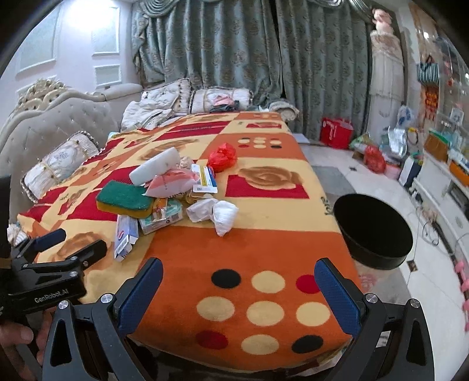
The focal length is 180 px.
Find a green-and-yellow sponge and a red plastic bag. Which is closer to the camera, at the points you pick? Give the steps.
Green-and-yellow sponge: at (125, 199), depth ≈ 25.0 cm
Red plastic bag: at (223, 157), depth ≈ 40.4 cm
Compare the depths: 25.0 < 40.4
Answer: green-and-yellow sponge
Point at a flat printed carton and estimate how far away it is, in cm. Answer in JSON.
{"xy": [125, 234], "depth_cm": 23.2}
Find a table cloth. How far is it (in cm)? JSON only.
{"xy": [264, 243], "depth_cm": 25.3}
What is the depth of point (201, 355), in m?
0.139
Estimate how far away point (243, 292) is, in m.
0.197
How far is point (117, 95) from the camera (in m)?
1.383
